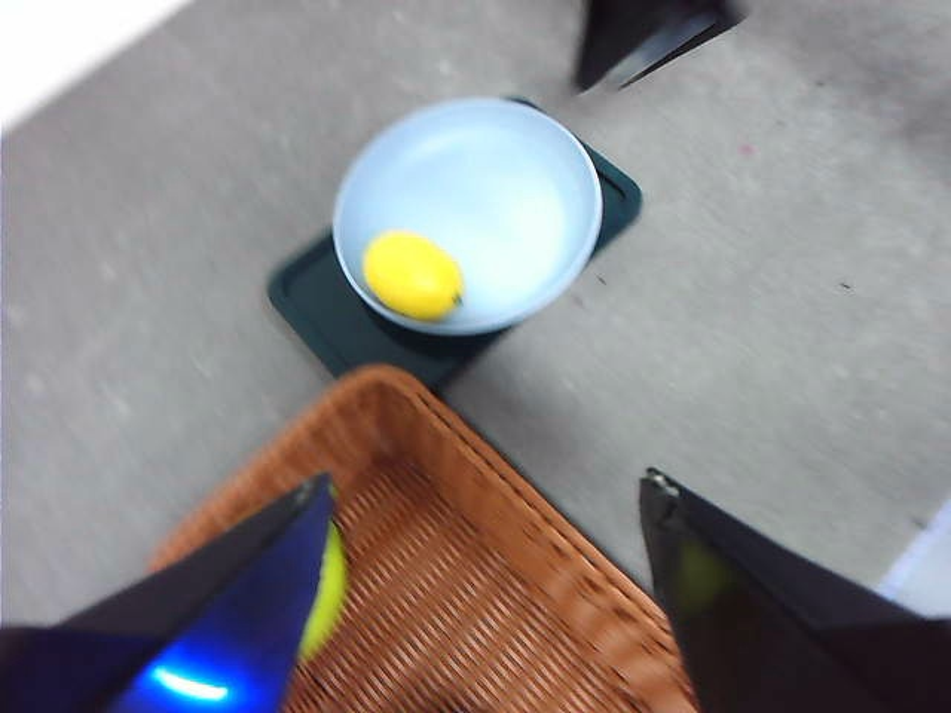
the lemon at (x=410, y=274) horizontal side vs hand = left
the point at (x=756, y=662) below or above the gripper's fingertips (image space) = below
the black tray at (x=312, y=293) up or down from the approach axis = down
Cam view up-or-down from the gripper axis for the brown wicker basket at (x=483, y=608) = down
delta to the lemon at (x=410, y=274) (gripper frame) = 52 millimeters to the left; 36 millimeters down; 337 millimeters forward
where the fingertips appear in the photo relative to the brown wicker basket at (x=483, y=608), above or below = above
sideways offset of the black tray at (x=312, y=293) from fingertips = 136 millimeters to the left
